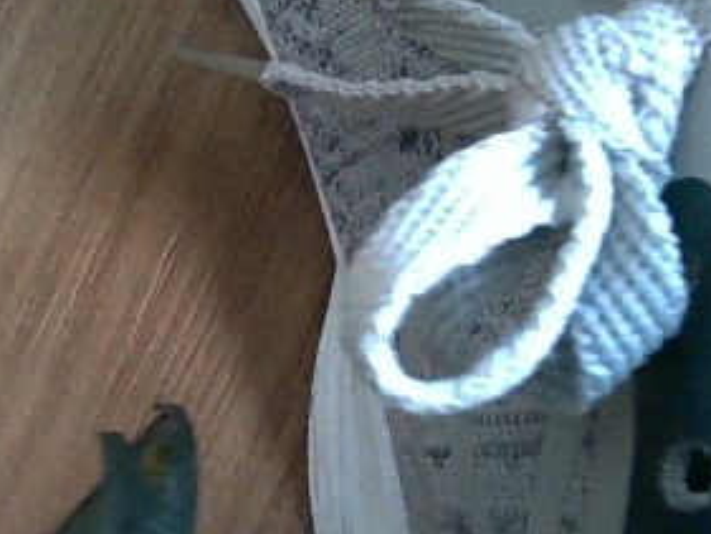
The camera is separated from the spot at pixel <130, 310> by 17 centimeters.
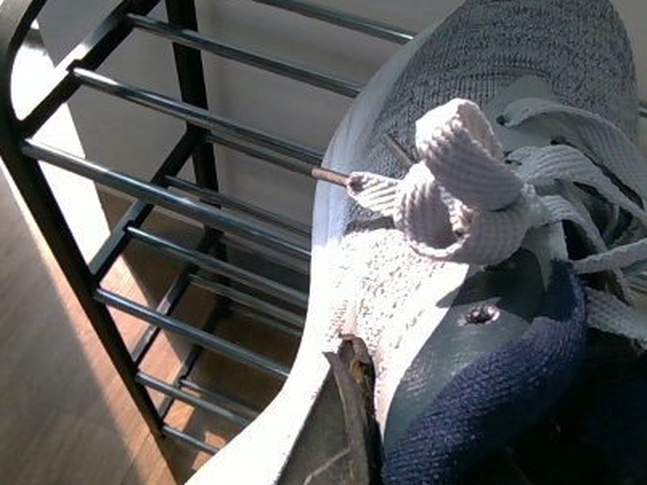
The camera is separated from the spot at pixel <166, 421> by 77 centimeters.
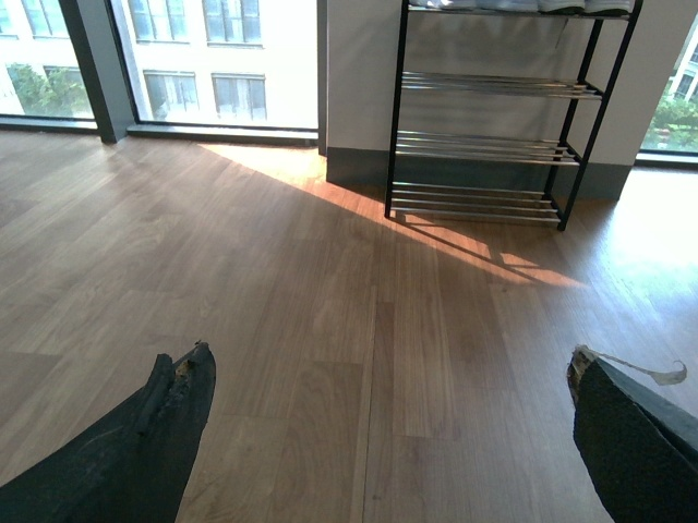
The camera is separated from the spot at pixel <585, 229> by 120 centimeters.
